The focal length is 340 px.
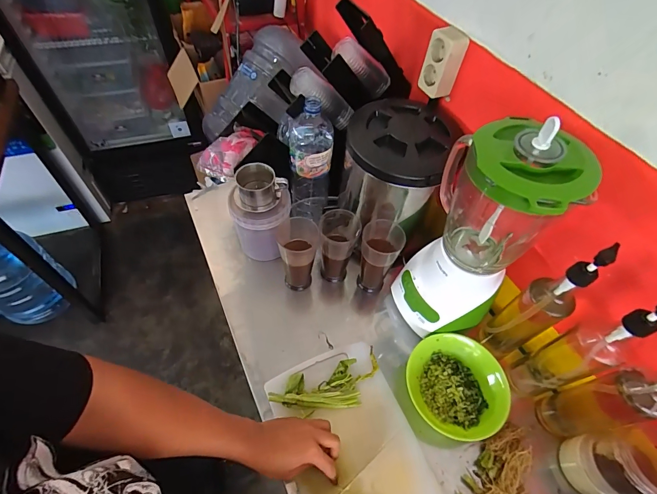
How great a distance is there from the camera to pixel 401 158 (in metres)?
0.575

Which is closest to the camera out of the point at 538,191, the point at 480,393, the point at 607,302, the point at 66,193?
the point at 538,191

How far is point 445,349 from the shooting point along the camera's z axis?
2.082 ft

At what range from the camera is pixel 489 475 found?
54.3cm

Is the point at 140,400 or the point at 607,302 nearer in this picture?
the point at 140,400

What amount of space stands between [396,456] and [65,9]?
1.697 metres

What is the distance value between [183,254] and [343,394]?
124.8 cm

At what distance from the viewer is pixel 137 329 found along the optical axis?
1.426 m

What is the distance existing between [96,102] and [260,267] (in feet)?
4.210

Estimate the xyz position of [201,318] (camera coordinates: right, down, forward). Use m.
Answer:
(-0.551, 0.309, 1.464)

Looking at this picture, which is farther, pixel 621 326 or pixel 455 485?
pixel 455 485

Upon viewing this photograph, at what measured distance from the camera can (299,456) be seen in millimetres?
485

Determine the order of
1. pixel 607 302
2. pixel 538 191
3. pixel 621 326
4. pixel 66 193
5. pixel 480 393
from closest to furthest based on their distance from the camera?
pixel 538 191 → pixel 621 326 → pixel 607 302 → pixel 480 393 → pixel 66 193

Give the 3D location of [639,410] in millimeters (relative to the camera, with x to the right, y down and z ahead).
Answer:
(401, 210, 437)

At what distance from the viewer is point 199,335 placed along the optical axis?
1425mm

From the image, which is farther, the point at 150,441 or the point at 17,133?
the point at 17,133

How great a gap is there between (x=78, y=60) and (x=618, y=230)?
5.694ft

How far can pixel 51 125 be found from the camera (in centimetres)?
137.7

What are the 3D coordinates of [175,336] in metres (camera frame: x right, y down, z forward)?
(-0.644, 0.374, 1.422)

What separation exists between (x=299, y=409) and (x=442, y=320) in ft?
0.977

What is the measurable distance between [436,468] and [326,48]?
78.9cm

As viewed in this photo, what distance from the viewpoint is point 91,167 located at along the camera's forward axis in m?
1.578

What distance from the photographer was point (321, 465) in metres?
0.496
